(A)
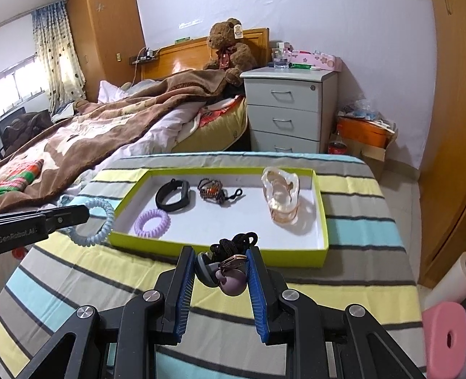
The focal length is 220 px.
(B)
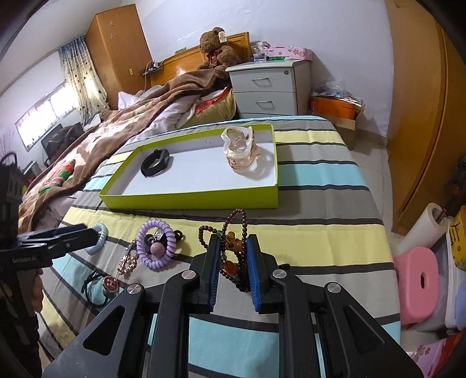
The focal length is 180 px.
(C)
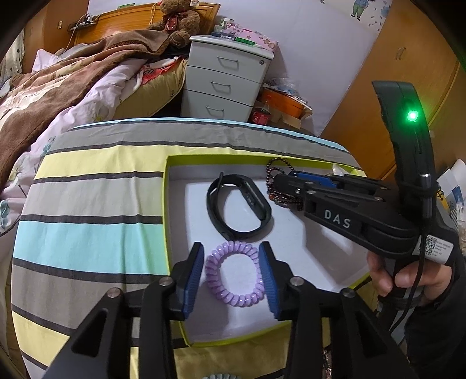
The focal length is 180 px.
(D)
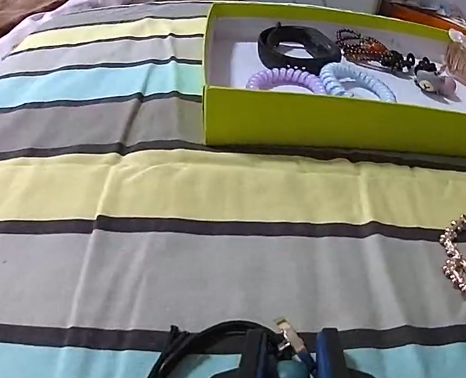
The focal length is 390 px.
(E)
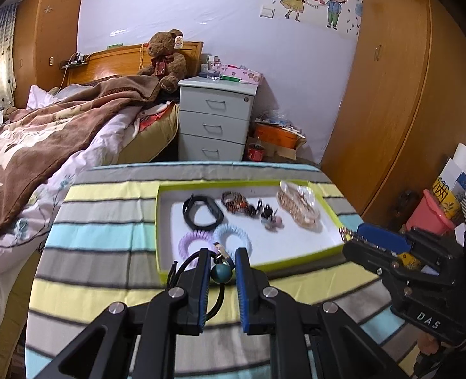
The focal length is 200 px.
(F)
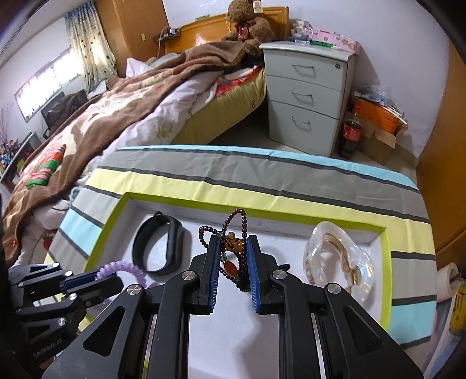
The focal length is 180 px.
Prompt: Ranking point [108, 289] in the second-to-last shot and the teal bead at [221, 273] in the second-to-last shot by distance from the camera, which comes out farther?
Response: Farther: point [108, 289] in the second-to-last shot

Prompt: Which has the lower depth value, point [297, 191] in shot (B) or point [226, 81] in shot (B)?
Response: The nearer one is point [297, 191] in shot (B).

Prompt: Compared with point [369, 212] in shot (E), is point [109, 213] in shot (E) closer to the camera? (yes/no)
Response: Yes.

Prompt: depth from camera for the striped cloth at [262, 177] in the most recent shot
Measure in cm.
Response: Approximately 20.9 centimeters.

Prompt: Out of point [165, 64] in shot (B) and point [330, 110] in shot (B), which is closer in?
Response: The closer one is point [330, 110] in shot (B).

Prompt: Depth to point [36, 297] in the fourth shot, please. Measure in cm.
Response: About 13.3 centimeters.

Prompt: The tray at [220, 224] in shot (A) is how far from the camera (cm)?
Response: About 29.1 centimeters.

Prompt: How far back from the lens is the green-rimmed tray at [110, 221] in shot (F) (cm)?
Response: The depth is 16.7 centimeters.

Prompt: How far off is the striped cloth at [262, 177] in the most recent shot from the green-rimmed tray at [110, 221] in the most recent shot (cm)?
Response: Somewhere around 18.5 centimeters.

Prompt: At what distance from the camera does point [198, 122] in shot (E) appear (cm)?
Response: The depth is 101.8 centimeters.

